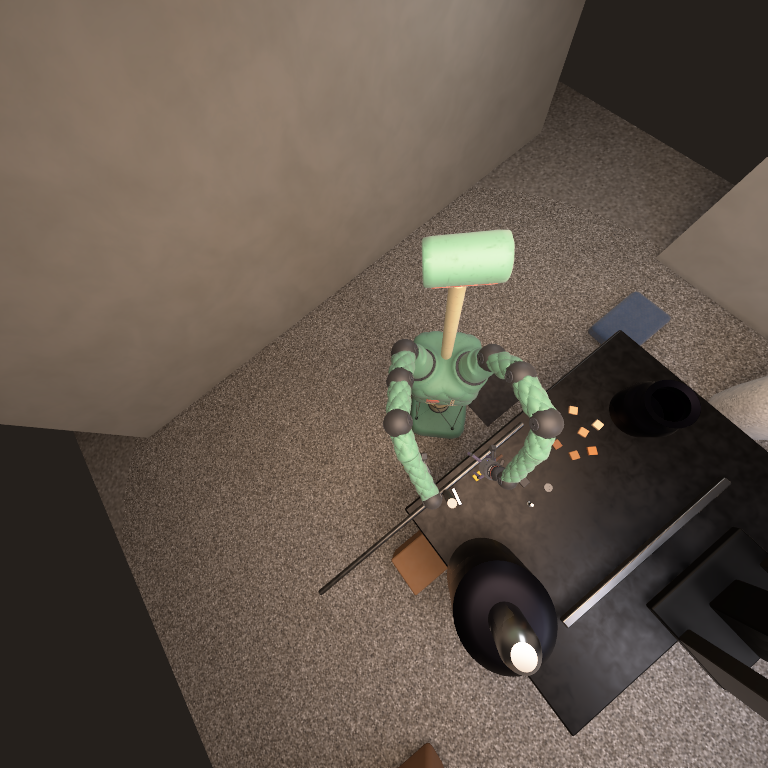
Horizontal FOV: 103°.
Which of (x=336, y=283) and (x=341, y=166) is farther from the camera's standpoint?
(x=336, y=283)

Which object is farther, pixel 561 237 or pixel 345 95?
pixel 561 237

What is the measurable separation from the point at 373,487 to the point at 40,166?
2569mm

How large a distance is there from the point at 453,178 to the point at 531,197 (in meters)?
0.832

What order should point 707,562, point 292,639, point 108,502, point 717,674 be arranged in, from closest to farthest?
point 717,674 → point 707,562 → point 292,639 → point 108,502

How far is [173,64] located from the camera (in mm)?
1267

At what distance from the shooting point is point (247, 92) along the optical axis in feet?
4.869

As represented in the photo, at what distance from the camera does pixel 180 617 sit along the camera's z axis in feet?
8.327

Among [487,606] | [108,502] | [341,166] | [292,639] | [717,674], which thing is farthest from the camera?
[108,502]

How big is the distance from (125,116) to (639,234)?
376.5 centimetres

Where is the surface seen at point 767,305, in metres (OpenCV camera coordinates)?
(2.879, -0.589, 2.298)

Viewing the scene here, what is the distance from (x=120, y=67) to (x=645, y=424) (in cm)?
276.4

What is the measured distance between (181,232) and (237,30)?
958 mm

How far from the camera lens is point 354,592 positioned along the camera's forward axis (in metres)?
2.403

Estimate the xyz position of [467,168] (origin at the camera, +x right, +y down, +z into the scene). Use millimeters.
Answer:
(802, -2069, 2940)

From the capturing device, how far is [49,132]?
47.20 inches

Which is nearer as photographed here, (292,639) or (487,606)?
(487,606)

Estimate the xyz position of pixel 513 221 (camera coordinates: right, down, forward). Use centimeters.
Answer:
(128.1, -160.7, 302.8)

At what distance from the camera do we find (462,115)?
2415mm

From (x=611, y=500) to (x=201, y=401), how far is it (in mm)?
3344

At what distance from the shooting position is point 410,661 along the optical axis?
88.15 inches

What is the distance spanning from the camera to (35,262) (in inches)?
57.80

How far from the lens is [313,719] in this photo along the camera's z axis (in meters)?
2.233
